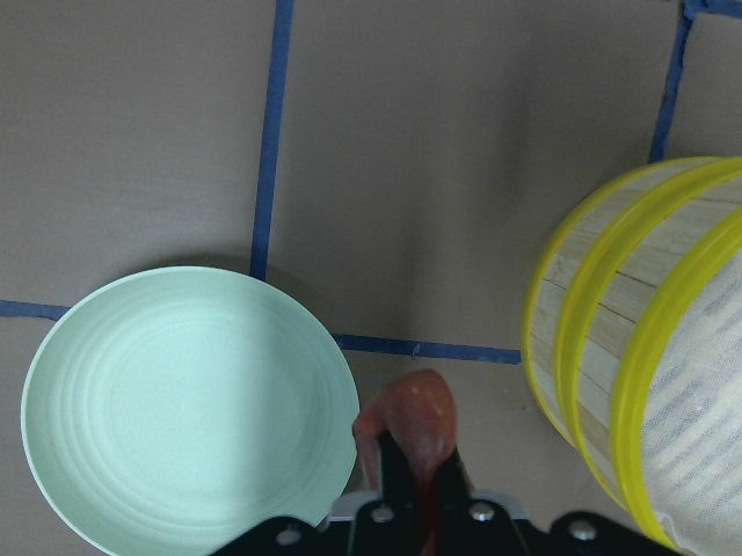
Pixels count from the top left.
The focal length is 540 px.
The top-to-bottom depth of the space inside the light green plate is 0.8 in.
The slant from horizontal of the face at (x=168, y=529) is 29 deg.
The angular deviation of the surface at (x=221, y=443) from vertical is 89 deg.
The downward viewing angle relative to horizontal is 79 deg.
